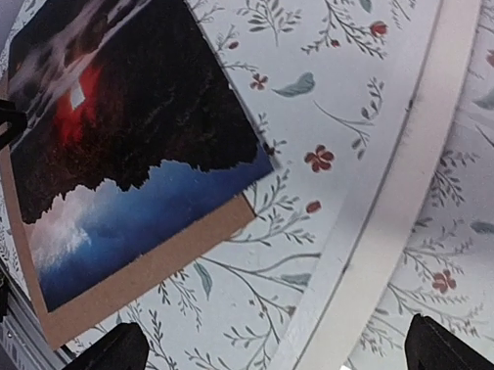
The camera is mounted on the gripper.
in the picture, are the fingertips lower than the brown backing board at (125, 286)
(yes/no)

Yes.

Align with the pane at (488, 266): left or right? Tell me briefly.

Right!

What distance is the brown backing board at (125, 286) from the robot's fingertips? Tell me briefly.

Roughly 20 cm.

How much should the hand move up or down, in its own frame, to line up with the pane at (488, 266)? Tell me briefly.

Move the gripper 3 cm down.

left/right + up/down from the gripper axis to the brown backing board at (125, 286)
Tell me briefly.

Move the gripper 12 cm left and 10 cm down.

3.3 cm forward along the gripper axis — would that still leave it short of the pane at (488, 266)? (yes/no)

yes

